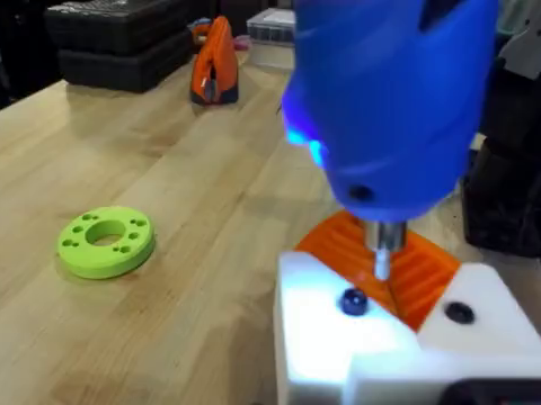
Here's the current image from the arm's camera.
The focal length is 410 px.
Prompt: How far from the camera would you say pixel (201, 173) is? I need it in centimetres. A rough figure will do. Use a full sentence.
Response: The depth of pixel (201, 173) is 52 centimetres.

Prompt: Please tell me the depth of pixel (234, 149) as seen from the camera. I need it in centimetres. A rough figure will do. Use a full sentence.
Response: The depth of pixel (234, 149) is 57 centimetres.

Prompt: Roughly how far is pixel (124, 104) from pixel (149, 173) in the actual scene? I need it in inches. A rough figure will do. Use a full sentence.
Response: Pixel (124, 104) and pixel (149, 173) sit about 9 inches from each other.

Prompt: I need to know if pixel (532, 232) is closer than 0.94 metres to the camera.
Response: Yes.

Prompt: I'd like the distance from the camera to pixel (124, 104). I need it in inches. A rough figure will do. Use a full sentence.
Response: In this image, the depth of pixel (124, 104) is roughly 27 inches.

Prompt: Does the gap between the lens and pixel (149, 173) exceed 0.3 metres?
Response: Yes.

